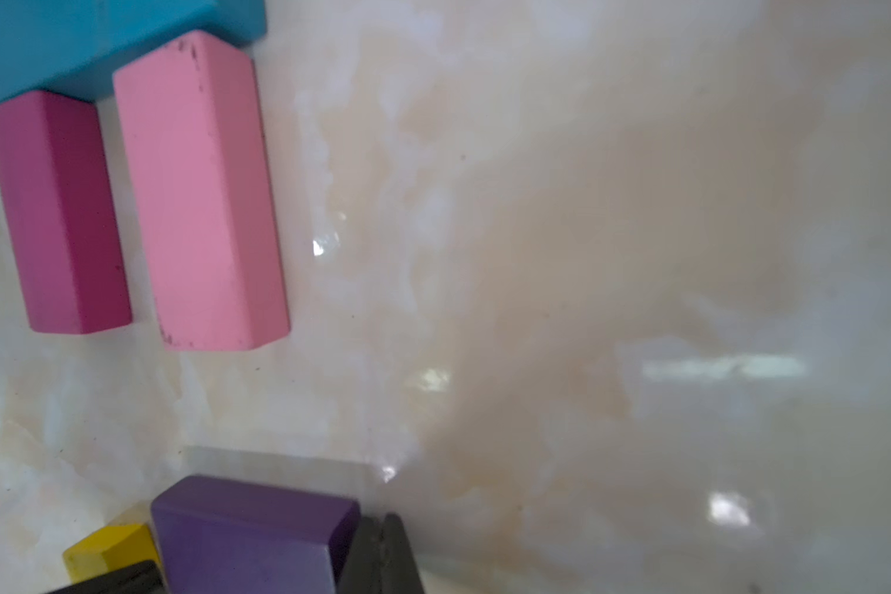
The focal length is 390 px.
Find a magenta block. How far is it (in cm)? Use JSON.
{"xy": [57, 213], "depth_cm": 10.5}
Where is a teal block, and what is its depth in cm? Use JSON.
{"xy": [91, 30], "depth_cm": 8.9}
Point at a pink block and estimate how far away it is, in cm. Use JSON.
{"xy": [201, 194], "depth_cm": 8.2}
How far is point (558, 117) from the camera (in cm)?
6.8
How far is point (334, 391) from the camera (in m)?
0.096
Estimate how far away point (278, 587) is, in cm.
9.2
